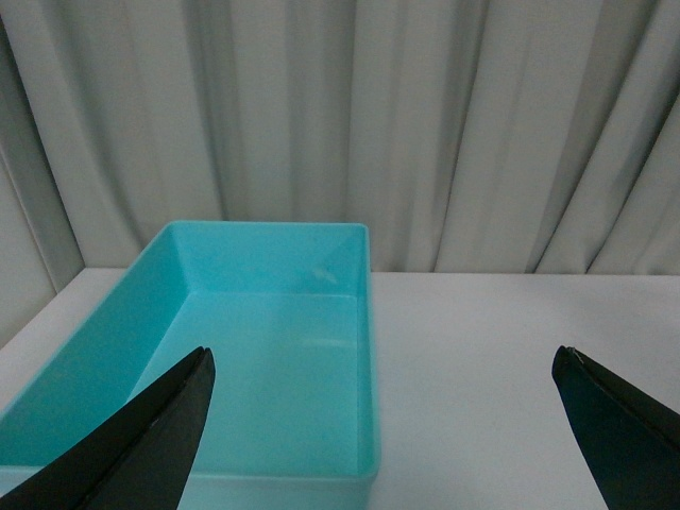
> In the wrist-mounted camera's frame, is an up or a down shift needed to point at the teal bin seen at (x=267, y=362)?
down
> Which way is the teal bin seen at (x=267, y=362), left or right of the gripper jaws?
left
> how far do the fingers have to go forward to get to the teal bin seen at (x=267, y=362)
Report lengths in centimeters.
25.5
